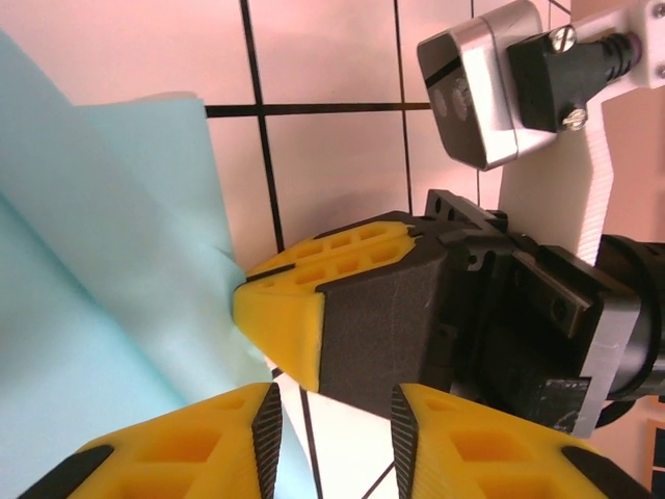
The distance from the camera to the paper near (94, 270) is 4.3in.
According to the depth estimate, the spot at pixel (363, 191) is 7.8in from the camera.
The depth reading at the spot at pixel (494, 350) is 4.9in.
